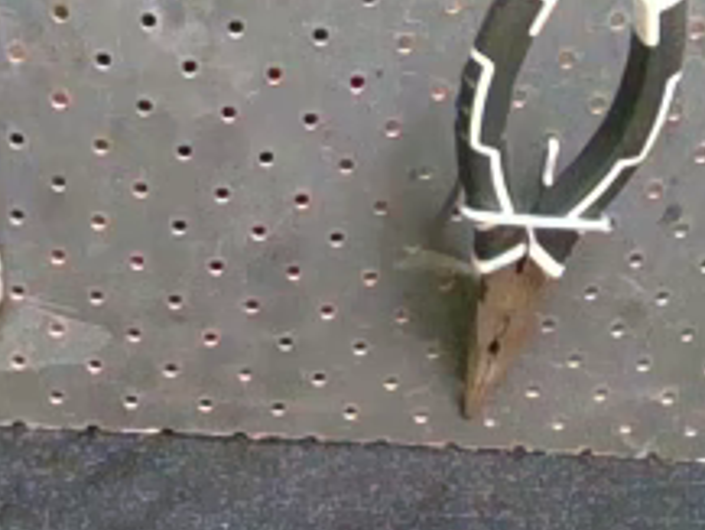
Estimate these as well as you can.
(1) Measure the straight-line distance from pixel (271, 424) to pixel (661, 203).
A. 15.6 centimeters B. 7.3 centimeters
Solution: A. 15.6 centimeters
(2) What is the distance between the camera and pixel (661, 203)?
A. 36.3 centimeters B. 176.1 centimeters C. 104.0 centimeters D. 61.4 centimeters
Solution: A. 36.3 centimeters
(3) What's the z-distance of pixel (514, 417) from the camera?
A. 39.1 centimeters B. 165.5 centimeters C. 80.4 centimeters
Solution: A. 39.1 centimeters
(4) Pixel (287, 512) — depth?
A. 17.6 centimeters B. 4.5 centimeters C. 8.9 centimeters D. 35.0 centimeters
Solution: D. 35.0 centimeters
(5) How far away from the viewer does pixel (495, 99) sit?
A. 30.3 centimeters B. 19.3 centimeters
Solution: A. 30.3 centimeters
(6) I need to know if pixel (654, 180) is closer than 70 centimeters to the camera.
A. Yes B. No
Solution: A. Yes
